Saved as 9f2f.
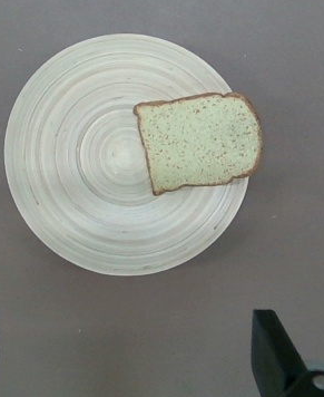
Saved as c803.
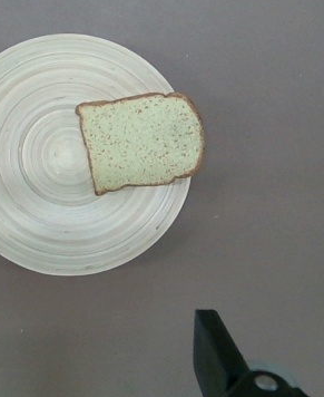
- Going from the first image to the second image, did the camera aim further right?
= yes
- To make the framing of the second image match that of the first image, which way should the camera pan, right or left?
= left
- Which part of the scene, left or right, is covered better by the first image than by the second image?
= left
